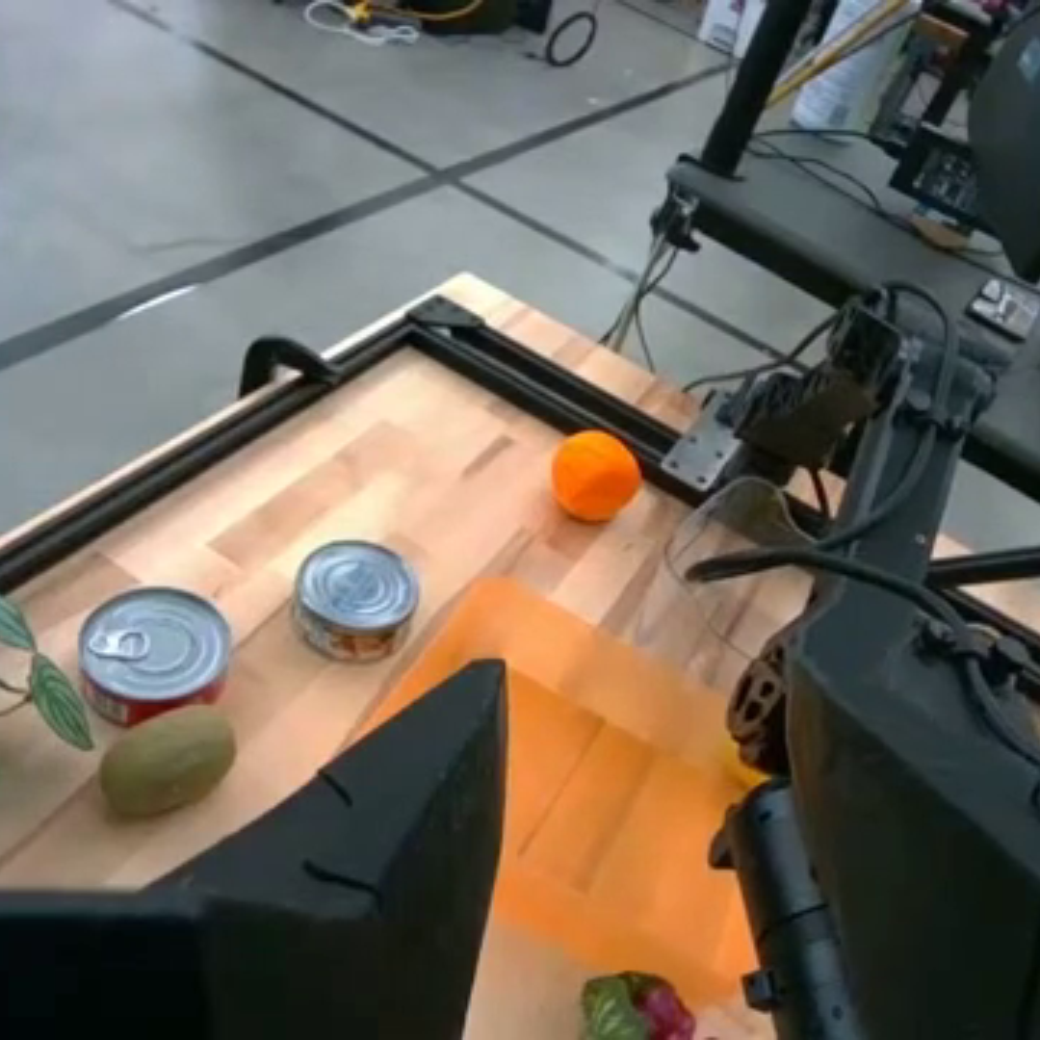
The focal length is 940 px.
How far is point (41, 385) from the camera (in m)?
1.901
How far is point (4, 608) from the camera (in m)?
0.475
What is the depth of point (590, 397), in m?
0.942
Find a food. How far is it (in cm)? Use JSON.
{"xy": [169, 761], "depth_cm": 50.1}
